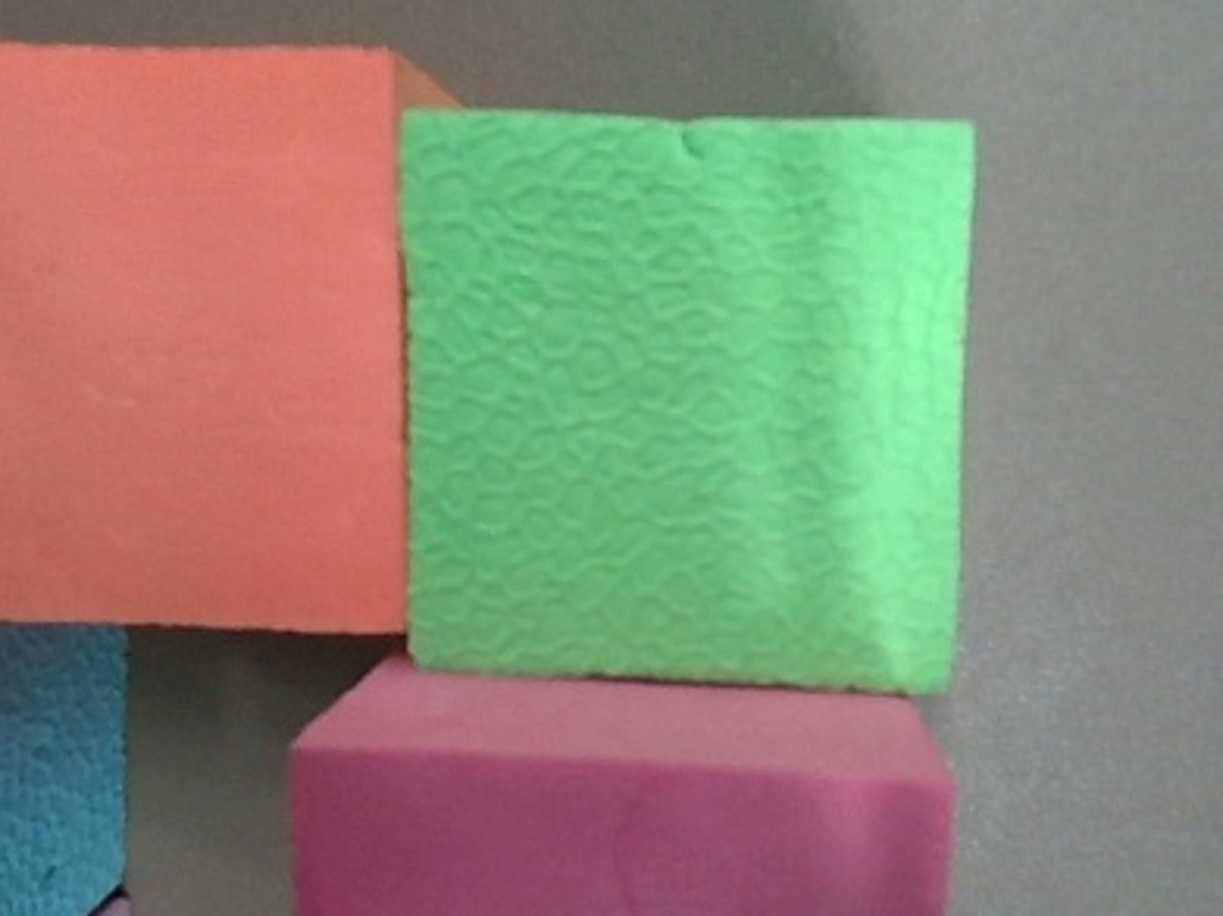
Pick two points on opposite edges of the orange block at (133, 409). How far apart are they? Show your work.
Real span ≈ 5.9 cm
Edges: (129, 619), (142, 50)
Apparent span = sqrt((142 - 129)^2 + (619 - 50)^2) = 569 px
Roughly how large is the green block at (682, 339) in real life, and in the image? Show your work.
Real span ≈ 5.8 cm
Edges: (672, 675), (689, 122)
Apparent span = sqrt((689 - 672)^2 + (675 - 122)^2) = 553 px
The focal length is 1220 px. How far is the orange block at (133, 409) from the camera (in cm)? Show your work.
Distance from the camera = focal length * real span / apparent span = 1220 * 5.9 / 569 = 12.7 cm
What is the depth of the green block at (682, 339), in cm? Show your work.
Distance from the camera = focal length * real span / apparent span = 1220 * 5.8 / 553 = 12.8 cm
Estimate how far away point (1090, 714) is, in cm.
19.2
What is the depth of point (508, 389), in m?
0.127
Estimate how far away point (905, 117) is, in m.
0.178
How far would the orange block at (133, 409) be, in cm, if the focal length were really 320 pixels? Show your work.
Distance from the camera = focal length * real span / apparent span = 320 * 5.9 / 569 = 3.3 cm
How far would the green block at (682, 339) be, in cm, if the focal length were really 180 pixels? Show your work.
Distance from the camera = focal length * real span / apparent span = 180 * 5.8 / 553 = 1.9 cm
